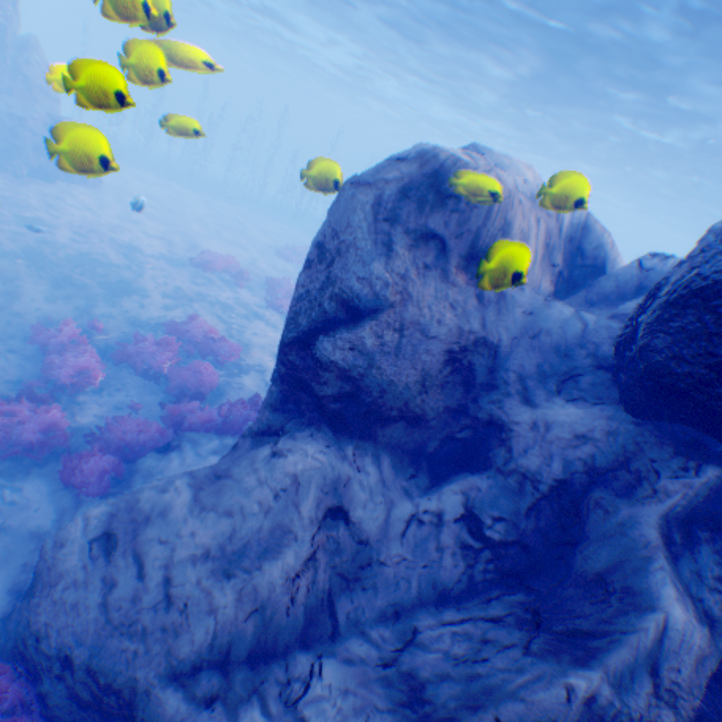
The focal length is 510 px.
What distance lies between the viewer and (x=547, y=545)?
5882mm

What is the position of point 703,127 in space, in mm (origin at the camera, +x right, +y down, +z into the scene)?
(14272, -9824, 22070)

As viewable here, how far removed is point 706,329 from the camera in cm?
457

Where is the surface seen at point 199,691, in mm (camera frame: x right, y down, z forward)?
(-1635, 3318, 5044)

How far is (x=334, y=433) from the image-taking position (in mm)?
6340

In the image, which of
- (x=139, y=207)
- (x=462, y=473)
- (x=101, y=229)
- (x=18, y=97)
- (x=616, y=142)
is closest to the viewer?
(x=462, y=473)

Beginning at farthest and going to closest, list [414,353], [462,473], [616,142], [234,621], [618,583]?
[616,142], [462,473], [414,353], [234,621], [618,583]

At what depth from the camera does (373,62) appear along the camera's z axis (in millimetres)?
33749

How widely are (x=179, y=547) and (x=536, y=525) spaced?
4.13 m

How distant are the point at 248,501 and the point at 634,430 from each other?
4317 mm

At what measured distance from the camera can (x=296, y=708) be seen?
196 inches

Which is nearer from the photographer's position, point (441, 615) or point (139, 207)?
point (441, 615)

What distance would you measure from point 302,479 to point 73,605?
120 inches

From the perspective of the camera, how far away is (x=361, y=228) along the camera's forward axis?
5.91m

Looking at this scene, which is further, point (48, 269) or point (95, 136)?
point (48, 269)

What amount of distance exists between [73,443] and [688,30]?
63.9 ft

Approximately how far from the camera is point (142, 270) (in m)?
17.5

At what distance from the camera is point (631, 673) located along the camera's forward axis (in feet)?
13.7

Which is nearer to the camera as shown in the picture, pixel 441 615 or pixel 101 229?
pixel 441 615

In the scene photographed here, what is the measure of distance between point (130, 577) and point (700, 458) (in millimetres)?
6092

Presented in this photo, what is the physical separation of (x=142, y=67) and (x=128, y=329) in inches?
409

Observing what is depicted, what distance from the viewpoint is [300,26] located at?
31.7 metres

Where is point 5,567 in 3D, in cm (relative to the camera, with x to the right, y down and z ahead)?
(-559, 325, 762)
